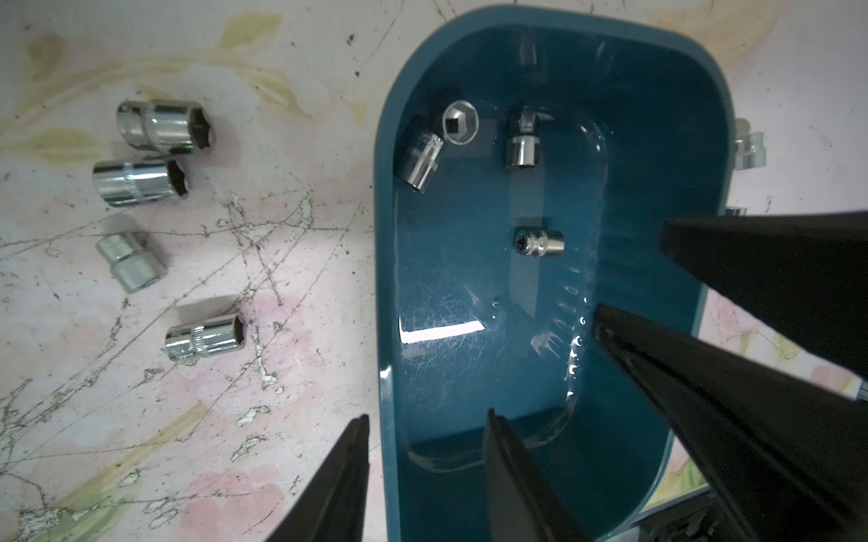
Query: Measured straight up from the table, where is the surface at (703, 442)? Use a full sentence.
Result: The surface at (703, 442) is 125 mm above the table.
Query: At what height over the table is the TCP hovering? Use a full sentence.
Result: To bring its tips level with the table, the hand must descend 93 mm.
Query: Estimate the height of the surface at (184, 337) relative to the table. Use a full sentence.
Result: Measured up from the table, the surface at (184, 337) is at 16 mm.
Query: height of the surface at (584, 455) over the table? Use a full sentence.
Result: Measured up from the table, the surface at (584, 455) is at 30 mm.
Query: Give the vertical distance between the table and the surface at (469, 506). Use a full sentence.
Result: Relative to the table, the height of the surface at (469, 506) is 32 mm.
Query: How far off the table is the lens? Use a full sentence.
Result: The lens's height over the table is 169 mm.
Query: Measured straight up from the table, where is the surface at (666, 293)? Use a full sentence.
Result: The surface at (666, 293) is 52 mm above the table.
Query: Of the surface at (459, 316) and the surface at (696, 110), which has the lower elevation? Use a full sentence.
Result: Of the surface at (459, 316) and the surface at (696, 110), the surface at (459, 316) is lower.
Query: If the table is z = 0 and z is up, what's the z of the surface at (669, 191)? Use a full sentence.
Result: The surface at (669, 191) is 45 mm above the table.
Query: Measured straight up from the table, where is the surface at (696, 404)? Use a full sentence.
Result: Relative to the table, the height of the surface at (696, 404) is 123 mm.
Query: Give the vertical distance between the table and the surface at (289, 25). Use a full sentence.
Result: The surface at (289, 25) is 0 mm above the table.
